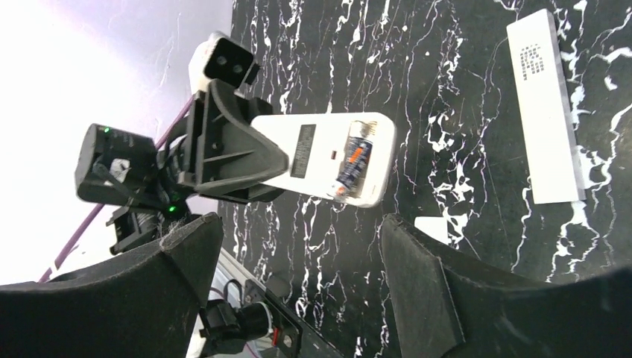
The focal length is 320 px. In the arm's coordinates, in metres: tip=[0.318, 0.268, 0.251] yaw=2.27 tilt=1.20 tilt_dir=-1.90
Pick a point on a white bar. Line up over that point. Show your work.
White bar: pixel (538, 74)
Where the gripper would land: (510, 208)
Error right in the image ≈ 0.036 m
Error up in the image ≈ 0.107 m
Image right, in the arm's axes = (cos(yaw), sin(yaw)) = (cos(2.27), sin(2.27)) = (-0.644, 0.765)
Image up, in the arm's axes = (-sin(yaw), cos(yaw)) = (-0.765, -0.644)
Move = error right × image right + error up × image up = 0.036 × (-0.644, 0.765) + 0.107 × (-0.765, -0.644) = (-0.105, -0.041) m
Goal = tip + move = (0.318, 0.268) + (-0.105, -0.041) = (0.213, 0.227) m
Length of the move = √((-0.105)² + (-0.041)²) = 0.113 m
Lined up already (within 0.02 m)? 0.113 ≥ 0.02, so no
